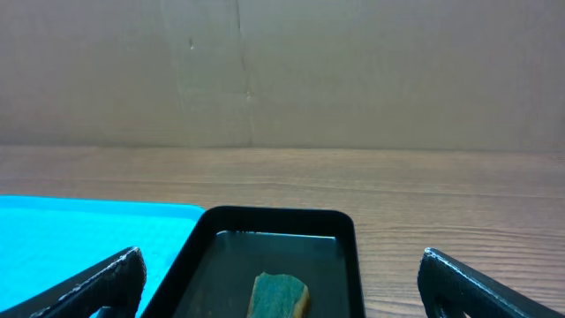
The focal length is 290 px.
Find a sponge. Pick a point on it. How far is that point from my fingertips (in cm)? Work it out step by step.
Where the fingertips would meet: at (279, 263), depth: about 9.5 cm
Sponge: at (278, 296), depth: about 26.2 cm
Forward = object depth - fingertip depth = 26.2 - 9.5 = 16.7 cm
Right of the fingertips: about -0.1 cm
Down from the fingertips: about 9.2 cm
Distance = sqrt(forward^2 + right^2 + down^2) = sqrt(16.7^2 + (-0.1)^2 + 9.2^2) = 19.1 cm
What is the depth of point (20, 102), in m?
0.696
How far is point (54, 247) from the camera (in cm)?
37.6
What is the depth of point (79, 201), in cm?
45.9
